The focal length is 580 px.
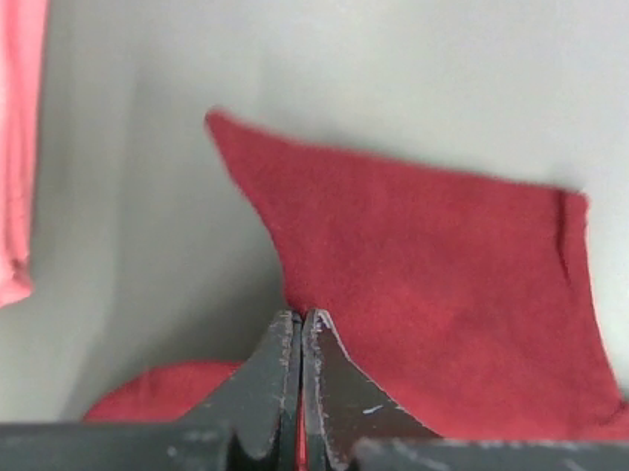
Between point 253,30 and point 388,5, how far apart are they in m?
0.06

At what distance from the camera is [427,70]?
0.792 ft

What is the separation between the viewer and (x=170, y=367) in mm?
232

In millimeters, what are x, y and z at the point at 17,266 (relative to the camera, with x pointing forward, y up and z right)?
(199, -11, -104)

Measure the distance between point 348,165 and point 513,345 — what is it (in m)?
0.11

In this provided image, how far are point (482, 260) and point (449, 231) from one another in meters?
0.02

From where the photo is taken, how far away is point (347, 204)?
0.24 meters

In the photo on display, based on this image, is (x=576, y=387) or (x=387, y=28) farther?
(x=576, y=387)

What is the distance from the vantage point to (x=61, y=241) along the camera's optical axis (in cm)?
21.8

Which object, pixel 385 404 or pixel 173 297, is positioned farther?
pixel 173 297

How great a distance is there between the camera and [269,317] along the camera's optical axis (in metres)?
0.24

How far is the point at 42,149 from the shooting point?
0.697 ft

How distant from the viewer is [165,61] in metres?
0.22

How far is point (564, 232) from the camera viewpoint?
26.0 cm

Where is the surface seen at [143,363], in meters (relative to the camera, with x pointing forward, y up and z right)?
(0.230, -0.051, -0.069)

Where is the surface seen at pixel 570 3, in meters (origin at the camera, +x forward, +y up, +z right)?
(0.252, 0.099, 0.109)

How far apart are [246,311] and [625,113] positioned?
191mm

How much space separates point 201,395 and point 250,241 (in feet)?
0.21

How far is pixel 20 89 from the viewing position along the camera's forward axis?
0.19 meters

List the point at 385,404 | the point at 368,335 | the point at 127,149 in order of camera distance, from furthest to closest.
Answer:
1. the point at 368,335
2. the point at 127,149
3. the point at 385,404

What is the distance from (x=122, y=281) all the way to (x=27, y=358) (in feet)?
0.15

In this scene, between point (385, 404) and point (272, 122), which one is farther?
point (272, 122)

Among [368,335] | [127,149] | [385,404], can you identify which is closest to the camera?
[385,404]
